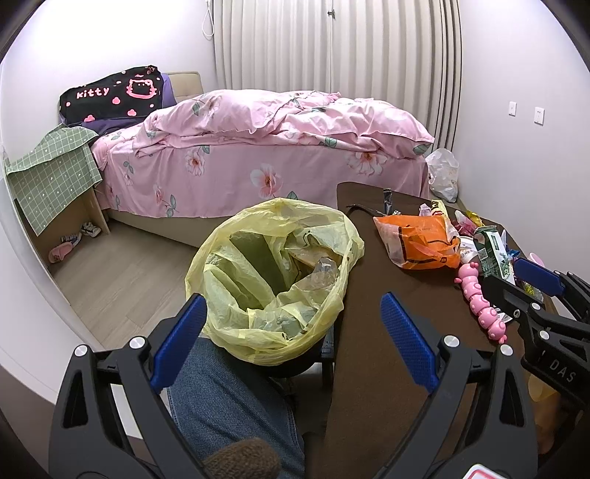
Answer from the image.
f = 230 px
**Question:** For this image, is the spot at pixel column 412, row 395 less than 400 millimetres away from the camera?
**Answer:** yes

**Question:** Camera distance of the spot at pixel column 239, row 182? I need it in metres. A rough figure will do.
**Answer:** 0.76 metres

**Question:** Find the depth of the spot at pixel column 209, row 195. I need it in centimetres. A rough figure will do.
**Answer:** 83 centimetres

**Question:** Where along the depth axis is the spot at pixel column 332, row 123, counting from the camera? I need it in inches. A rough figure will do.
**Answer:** 23 inches

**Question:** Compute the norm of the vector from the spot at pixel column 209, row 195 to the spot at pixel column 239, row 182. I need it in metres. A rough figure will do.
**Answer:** 0.16 metres

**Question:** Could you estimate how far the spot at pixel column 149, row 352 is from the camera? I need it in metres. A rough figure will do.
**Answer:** 0.06 metres

